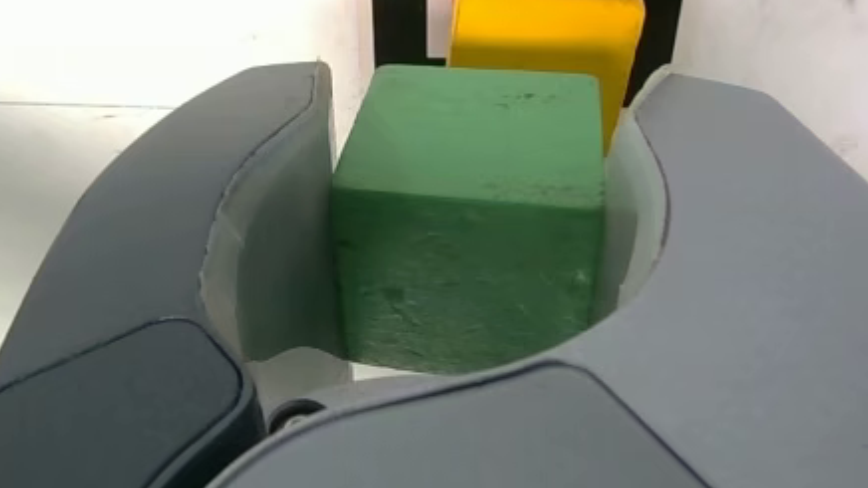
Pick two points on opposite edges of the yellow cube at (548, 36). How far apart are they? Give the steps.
Real size ≈ 3.8 cm
Edges: (454, 21), (633, 51)
Size in the image = √((633 - 454)² + (51 - 21)²) = 181 px
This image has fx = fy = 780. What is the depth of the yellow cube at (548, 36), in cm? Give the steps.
Depth = focal length × real size / size in the image = 780 × 3.8 / 181 = 16.4 cm
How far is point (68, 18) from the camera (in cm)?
27.9
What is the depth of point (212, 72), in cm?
28.2
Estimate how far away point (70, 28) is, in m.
0.281
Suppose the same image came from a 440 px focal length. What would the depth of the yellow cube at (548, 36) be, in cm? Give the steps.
Depth = focal length × real size / size in the image = 440 × 3.8 / 181 = 9.2 cm
